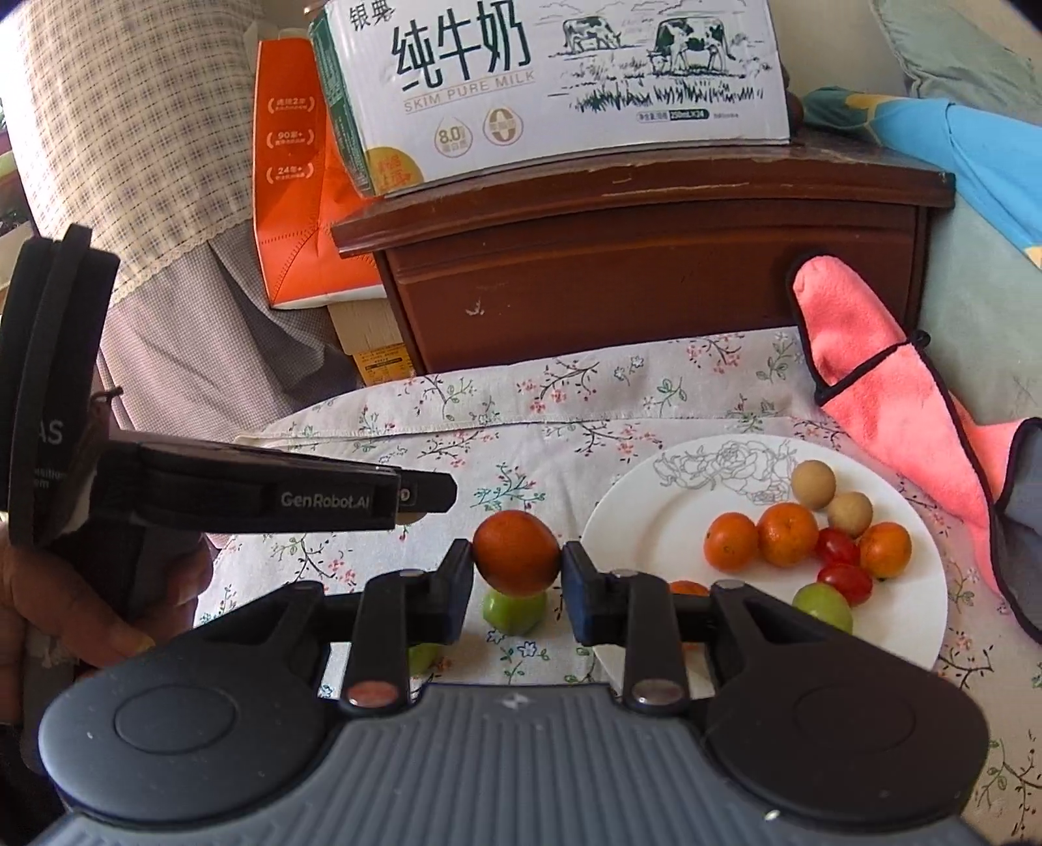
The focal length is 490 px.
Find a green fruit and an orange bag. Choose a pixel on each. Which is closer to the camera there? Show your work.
Green fruit: pixel (512, 615), depth ~ 21.6 cm
Orange bag: pixel (301, 183), depth ~ 44.7 cm
Compare the depths: 21.6 < 44.7
Closer to the camera: green fruit
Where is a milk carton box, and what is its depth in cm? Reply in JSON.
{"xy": [436, 89], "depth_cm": 30.2}
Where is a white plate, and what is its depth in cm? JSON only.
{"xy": [649, 524], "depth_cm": 25.7}
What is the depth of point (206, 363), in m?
0.489
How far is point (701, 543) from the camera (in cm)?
24.4
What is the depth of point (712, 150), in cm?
28.4
